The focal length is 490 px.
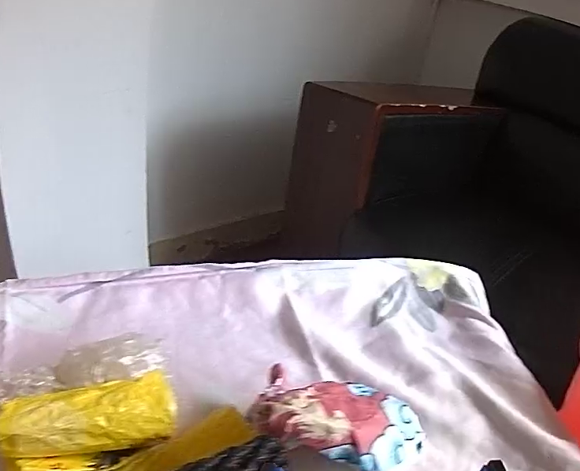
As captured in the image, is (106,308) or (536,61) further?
(536,61)

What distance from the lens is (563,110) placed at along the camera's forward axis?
3.207 feet

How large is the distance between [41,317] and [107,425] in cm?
14.6

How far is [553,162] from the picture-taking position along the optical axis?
960 mm

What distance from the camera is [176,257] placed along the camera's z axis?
124.4cm

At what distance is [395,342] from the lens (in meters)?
0.319

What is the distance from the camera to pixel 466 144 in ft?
3.236

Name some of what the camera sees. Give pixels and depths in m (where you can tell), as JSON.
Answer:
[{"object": "clear crinkled film", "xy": [105, 361]}, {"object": "yellow wrappers", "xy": [86, 420], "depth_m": 0.196}, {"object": "crumpled printed wrapper", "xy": [346, 420], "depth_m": 0.204}]

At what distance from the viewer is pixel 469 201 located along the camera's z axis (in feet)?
3.101

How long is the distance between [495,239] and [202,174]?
75.4cm

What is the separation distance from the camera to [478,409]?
0.870 feet

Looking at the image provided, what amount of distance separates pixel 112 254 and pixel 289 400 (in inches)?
30.70

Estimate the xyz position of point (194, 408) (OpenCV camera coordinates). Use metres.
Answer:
(-0.057, 0.094, 0.259)

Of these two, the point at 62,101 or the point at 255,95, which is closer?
the point at 62,101

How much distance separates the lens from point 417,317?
35.3cm

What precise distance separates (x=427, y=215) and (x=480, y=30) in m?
0.869

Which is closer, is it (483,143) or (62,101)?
(62,101)

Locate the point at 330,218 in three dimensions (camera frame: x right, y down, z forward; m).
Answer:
(0.073, -0.031, 0.889)
